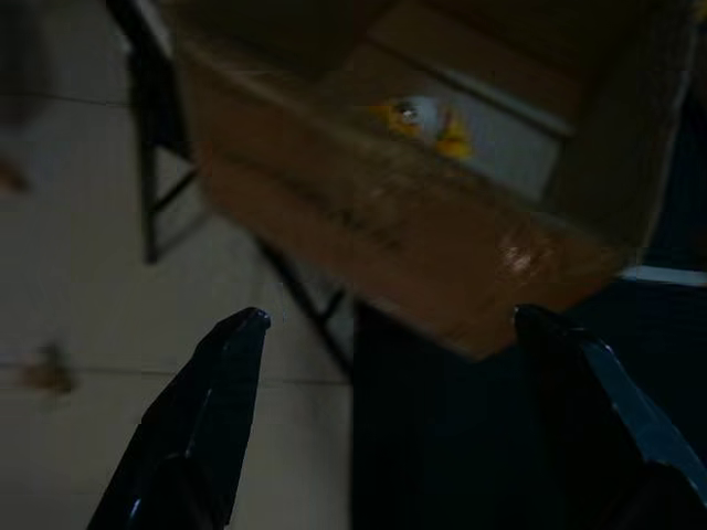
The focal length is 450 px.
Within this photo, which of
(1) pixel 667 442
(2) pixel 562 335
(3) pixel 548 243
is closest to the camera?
(1) pixel 667 442

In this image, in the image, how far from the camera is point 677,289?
95.9 centimetres

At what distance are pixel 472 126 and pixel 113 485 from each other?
0.446 m

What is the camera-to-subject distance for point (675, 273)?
3.215 feet

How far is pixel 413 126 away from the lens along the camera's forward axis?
0.384m

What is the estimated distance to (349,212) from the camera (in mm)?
294

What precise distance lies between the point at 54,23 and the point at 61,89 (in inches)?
5.46

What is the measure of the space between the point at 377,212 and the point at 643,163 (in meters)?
0.179

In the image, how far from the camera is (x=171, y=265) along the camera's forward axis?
2.728 ft

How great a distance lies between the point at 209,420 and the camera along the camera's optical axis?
0.073m

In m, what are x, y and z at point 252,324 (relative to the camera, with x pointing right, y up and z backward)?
(-0.025, -0.015, -0.107)

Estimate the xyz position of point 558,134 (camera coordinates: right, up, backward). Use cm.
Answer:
(20.5, 13.3, -46.7)

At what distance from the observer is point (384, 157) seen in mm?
240

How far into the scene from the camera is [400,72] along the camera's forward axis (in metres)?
0.469

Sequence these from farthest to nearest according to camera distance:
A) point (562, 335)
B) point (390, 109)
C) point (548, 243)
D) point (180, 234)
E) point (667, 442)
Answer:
1. point (180, 234)
2. point (390, 109)
3. point (548, 243)
4. point (562, 335)
5. point (667, 442)

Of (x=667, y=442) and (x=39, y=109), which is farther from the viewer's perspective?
(x=39, y=109)

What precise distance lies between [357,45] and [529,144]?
207 millimetres

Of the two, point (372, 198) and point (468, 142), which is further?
point (468, 142)

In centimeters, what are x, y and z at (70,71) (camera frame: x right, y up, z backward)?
(-57.6, 38.0, -89.4)

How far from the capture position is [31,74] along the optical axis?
0.889 meters

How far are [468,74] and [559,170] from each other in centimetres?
14.9

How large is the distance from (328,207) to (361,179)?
4.6 cm

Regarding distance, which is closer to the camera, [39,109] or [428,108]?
[428,108]
